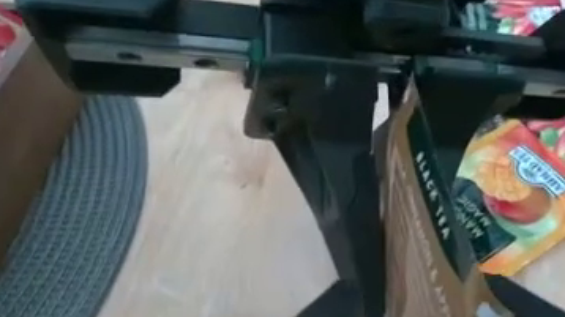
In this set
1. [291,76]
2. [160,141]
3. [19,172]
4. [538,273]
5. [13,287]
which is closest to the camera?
[291,76]

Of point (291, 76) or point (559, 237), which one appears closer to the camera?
point (291, 76)

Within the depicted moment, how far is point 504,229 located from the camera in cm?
21.1

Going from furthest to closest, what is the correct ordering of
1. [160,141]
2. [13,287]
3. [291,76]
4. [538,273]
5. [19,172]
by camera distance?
[160,141] > [19,172] > [13,287] > [538,273] > [291,76]

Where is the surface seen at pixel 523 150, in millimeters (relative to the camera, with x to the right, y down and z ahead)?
(118, -4, 236)

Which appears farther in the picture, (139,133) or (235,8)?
(139,133)

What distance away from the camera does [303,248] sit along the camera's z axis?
221 mm

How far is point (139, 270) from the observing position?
0.731 ft

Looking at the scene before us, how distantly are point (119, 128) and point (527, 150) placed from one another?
20.9 cm

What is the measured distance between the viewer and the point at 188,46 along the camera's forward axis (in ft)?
0.468

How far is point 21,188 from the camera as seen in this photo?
24.6cm

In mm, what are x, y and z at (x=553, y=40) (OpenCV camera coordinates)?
(85, -38, 152)

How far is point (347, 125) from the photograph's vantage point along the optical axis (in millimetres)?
138

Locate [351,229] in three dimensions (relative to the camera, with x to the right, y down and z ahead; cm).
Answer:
(1.9, 1.9, 13.8)

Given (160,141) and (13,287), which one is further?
(160,141)

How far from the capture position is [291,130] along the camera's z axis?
16.3cm

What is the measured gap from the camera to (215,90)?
0.994ft

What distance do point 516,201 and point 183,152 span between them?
164 mm

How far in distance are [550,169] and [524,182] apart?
1.6 centimetres

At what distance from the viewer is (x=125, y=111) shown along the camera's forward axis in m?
0.294

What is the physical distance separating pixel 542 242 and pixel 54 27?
19.3 cm

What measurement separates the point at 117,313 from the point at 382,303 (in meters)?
0.119
